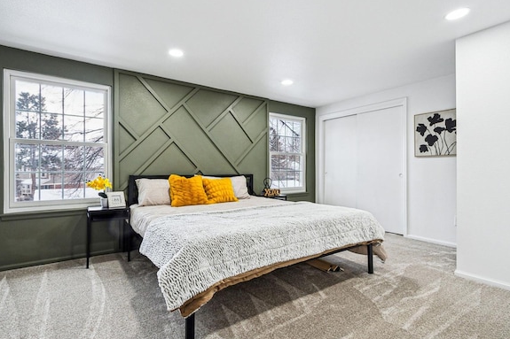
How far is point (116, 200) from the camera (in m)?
3.24
